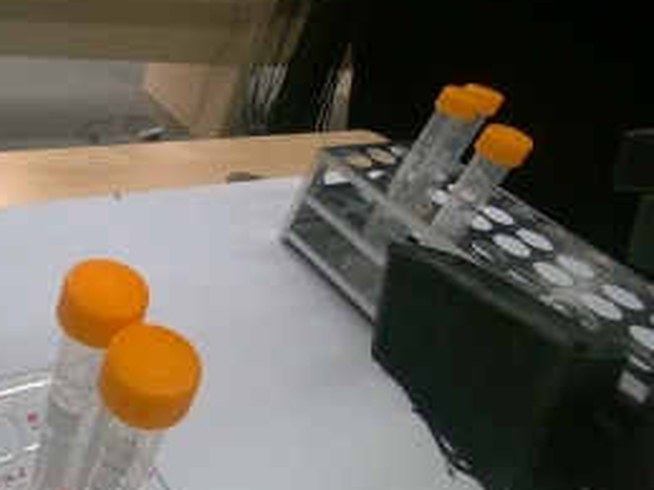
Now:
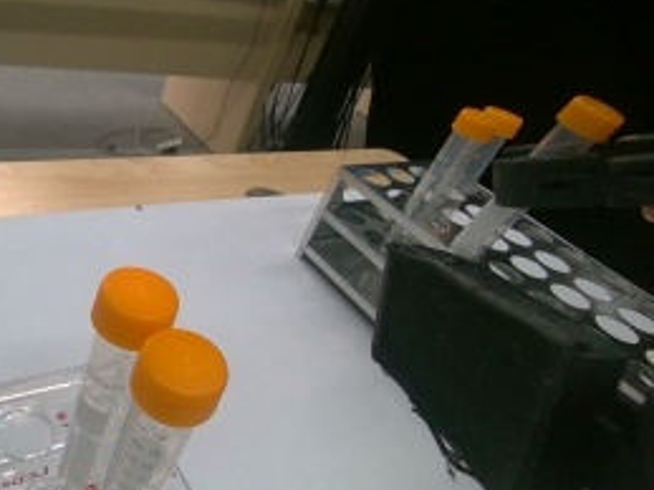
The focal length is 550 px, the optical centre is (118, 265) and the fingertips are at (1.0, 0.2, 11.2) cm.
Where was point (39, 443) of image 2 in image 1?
[8, 447]
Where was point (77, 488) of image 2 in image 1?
out of view
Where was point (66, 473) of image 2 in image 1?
[42, 475]
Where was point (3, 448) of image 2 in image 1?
out of view
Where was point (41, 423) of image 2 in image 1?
[11, 425]
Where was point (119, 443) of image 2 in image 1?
[91, 446]
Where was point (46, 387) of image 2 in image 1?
[17, 387]
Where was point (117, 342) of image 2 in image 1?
[83, 339]
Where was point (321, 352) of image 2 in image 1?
[305, 339]
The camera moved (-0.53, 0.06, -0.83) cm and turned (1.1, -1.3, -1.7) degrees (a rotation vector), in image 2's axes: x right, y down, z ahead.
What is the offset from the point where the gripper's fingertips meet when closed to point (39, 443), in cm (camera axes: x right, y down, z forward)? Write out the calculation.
In image 1: (8, 447)
Lens distortion: small
Corrected for the turn = (8, 447) rotated by (-1.1, 1.3, 1.7) degrees = (15, 455)
Parallax in x = 15 - 39 = -24 px
Pixels from centre = 15 - 118 = -103 px
Depth = (focal length * move right - pixels from centre * move ahead) / parallax = (550 * (-0.53) - (-103) * (-0.83)) / (-24) = (-291.5 - 85.49) / (-24) = -376.99 / (-24) = 15.7 cm
Right of the camera = (x - centre x) * depth / focal length = (39 - 118) * 15.7 / 550 = -2.3 cm
Down from the camera = (y - centre y) * depth / focal length = (443 - 265) * 15.7 / 550 = 5.1 cm
From the fingertips = (right, down, depth) - fingertips = (-2.3, 5.1, 15.7) - (1.0, 0.2, 11.2) = (-3.3, 4.9, 4.5) cm
Between the fingers? no
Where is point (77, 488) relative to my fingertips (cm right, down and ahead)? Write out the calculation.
In image 1: out of view, so can't triangulate
Estimated depth: about 15.0 cm
Right of the camera = (x - centre x) * depth / focal length = (77 - 118) * 15.0 / 550 = -1.1 cm
Down from the camera = (y - centre y) * depth / focal length = (488 - 265) * 15.0 / 550 = 6.1 cm
From the fingertips = (right, down, depth) - fingertips = (-1.1, 6.1, 15.0) - (1.0, 0.2, 11.2) = (-2.1, 5.9, 3.8) cm
Between the fingers? no
